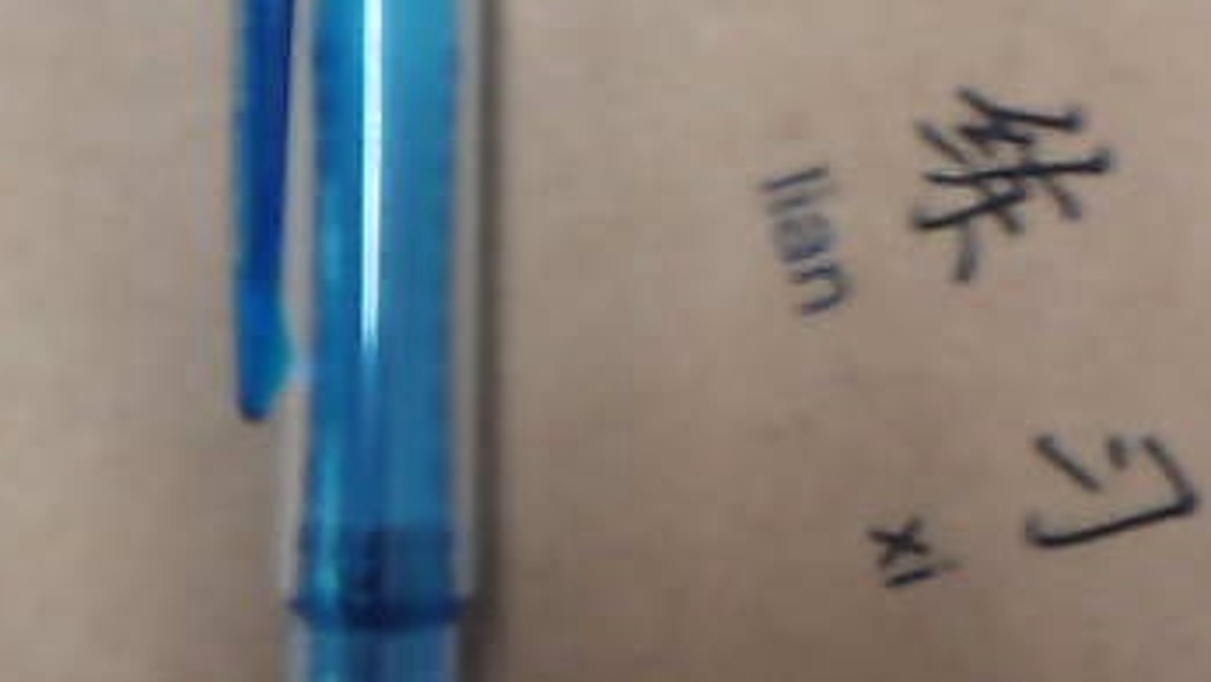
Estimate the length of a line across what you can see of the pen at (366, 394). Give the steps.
Physical span ≈ 1.6 cm
Edges: (240, 392), (474, 397)
Span in pixels = sqrt((474 - 240)^2 + (397 - 392)^2) = 234 px
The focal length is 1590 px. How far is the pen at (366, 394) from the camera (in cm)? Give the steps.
Depth = focal length * physical span / span in pixels = 1590 * 1.6 / 234 = 10.9 cm
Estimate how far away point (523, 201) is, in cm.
11.1
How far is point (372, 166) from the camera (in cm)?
10.1
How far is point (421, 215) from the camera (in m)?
0.101
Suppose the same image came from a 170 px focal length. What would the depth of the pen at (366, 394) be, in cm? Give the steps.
Depth = focal length * physical span / span in pixels = 170 * 1.6 / 234 = 1.2 cm
